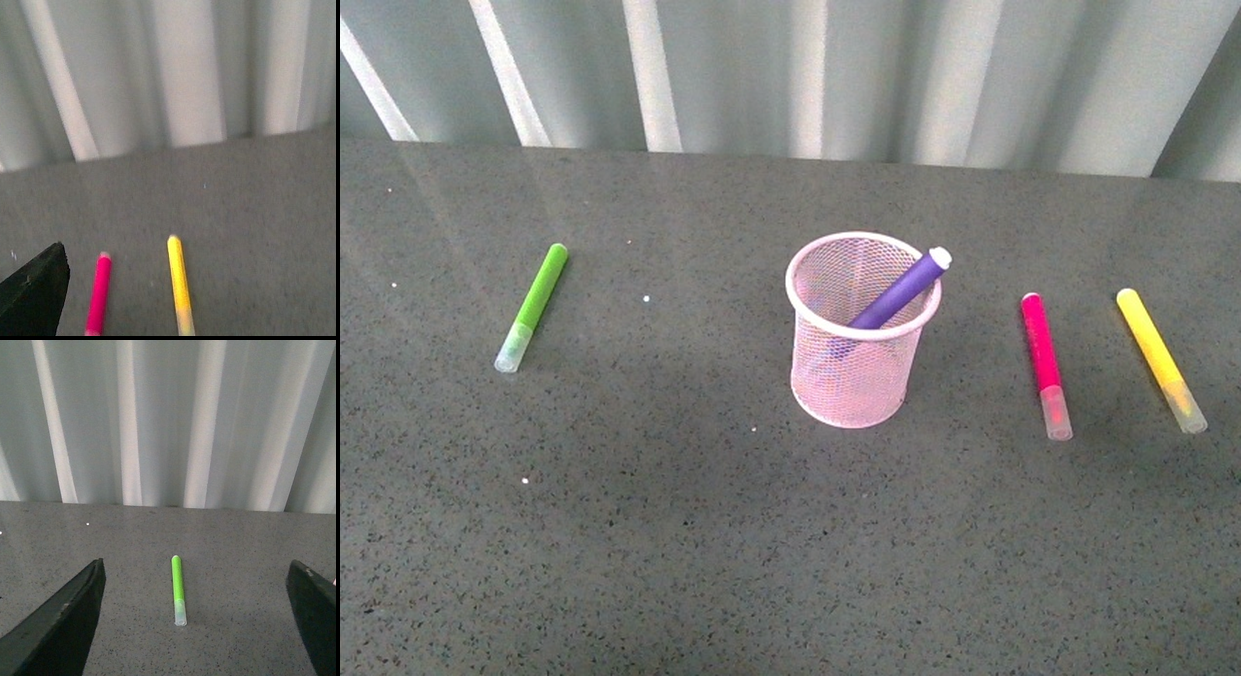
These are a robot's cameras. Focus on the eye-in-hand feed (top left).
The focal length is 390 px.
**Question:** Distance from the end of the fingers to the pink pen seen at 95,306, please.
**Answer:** 33.5 cm

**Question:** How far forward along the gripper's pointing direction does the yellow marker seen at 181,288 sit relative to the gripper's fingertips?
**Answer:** 20.9 cm

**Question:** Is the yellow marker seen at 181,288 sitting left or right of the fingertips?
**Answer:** left

